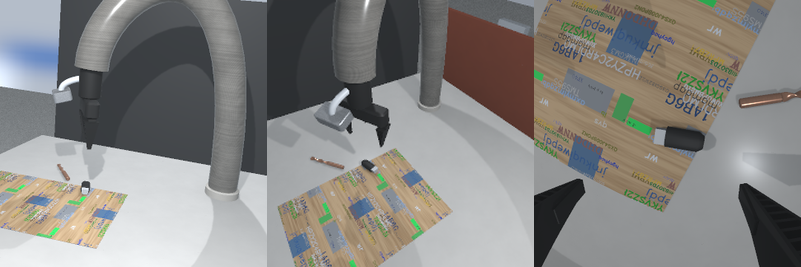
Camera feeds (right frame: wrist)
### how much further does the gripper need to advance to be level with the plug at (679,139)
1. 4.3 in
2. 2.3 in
1.

